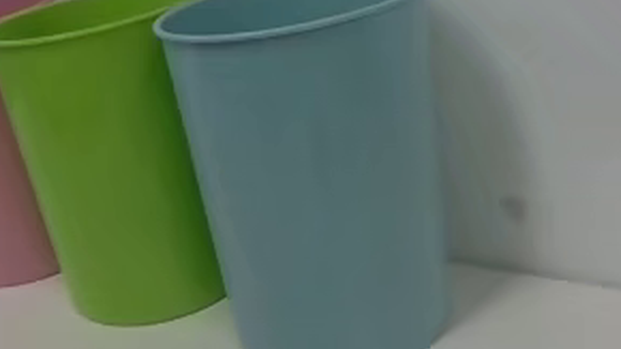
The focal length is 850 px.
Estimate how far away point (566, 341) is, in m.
0.515
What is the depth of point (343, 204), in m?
0.478
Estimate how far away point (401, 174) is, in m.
0.483
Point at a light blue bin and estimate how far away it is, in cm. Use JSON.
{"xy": [313, 138], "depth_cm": 45.8}
